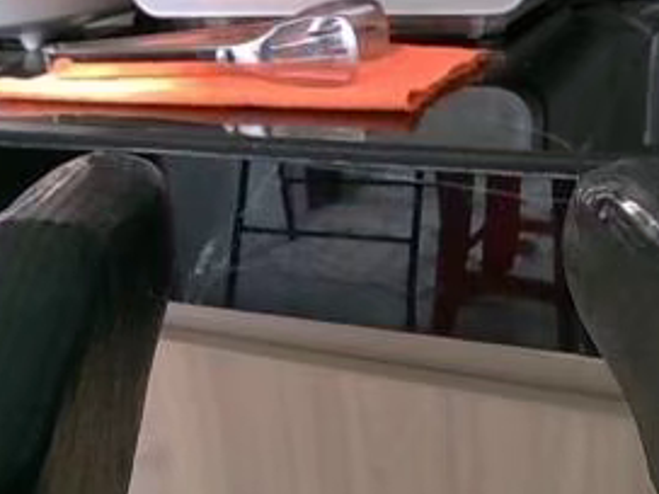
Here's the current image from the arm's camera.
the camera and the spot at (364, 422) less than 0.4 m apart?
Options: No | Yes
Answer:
No
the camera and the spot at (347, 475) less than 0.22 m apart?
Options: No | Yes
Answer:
No
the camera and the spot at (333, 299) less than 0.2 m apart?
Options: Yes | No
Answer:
No
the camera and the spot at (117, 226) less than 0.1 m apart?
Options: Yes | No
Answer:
Yes
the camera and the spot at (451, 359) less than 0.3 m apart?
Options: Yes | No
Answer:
No
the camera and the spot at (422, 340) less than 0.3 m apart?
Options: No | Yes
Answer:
No
